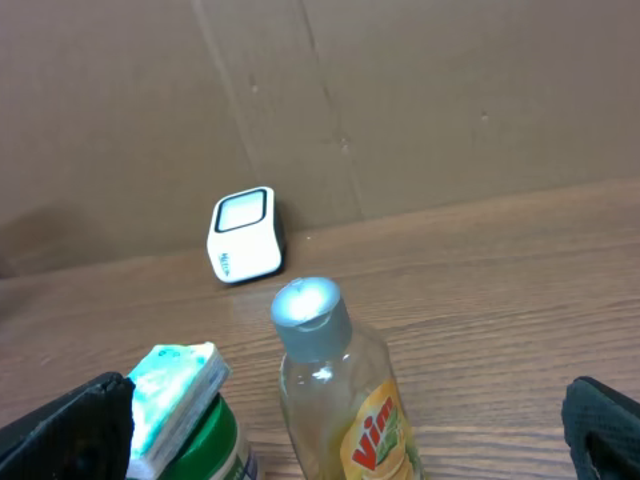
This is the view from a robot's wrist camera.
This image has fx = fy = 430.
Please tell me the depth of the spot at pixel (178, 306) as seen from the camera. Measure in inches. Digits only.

22.8

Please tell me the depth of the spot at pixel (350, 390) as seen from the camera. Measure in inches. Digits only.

7.3

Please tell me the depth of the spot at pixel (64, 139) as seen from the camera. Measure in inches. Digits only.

29.0

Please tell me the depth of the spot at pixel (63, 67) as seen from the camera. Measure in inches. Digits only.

26.5

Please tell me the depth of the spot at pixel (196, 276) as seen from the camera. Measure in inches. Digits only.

25.5

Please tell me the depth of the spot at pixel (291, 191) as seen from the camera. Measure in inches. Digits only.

26.3

